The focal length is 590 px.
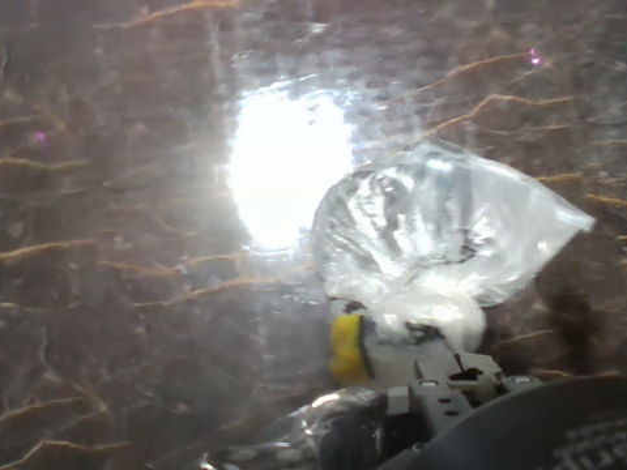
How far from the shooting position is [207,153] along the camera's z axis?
31.6 cm

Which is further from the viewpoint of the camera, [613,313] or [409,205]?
[613,313]

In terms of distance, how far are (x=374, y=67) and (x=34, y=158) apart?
183 mm

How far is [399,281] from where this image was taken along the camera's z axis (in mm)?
266

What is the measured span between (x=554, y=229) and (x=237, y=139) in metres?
0.167

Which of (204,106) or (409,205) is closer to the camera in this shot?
(409,205)

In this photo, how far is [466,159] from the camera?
0.281 metres

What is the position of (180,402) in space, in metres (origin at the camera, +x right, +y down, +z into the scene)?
(-0.068, 0.087, 0.312)

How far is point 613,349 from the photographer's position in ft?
1.001

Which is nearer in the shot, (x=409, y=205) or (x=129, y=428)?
(x=409, y=205)

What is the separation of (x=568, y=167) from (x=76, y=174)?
0.259 m

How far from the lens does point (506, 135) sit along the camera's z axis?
311 mm

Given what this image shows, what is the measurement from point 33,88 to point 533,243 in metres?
0.265

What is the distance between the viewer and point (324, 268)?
0.276 metres

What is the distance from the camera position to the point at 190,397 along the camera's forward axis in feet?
1.024

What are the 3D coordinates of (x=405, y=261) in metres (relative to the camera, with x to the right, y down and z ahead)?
(0.042, 0.012, 0.270)

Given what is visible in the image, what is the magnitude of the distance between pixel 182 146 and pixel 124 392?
5.15 inches

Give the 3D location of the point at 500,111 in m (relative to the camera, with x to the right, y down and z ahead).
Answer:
(0.100, -0.066, 0.312)

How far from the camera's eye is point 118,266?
316 mm

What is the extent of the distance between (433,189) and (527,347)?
0.103 metres

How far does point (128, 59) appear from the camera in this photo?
0.319 m
